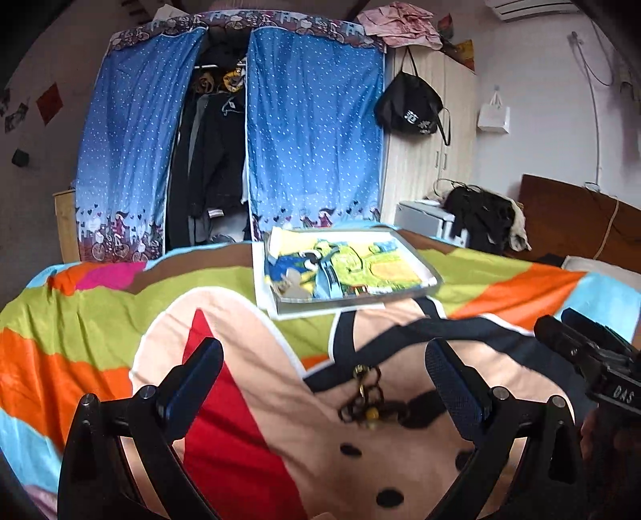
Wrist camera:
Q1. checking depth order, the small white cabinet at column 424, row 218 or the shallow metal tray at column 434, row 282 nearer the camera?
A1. shallow metal tray

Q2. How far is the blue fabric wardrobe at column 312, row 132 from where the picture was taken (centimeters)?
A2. 101.7

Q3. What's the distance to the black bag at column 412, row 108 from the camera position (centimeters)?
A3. 89.4

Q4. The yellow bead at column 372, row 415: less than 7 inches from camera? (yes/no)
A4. No

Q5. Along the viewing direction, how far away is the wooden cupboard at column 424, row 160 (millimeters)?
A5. 1207

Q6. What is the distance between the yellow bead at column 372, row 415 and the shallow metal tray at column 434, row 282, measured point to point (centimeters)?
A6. 29.2

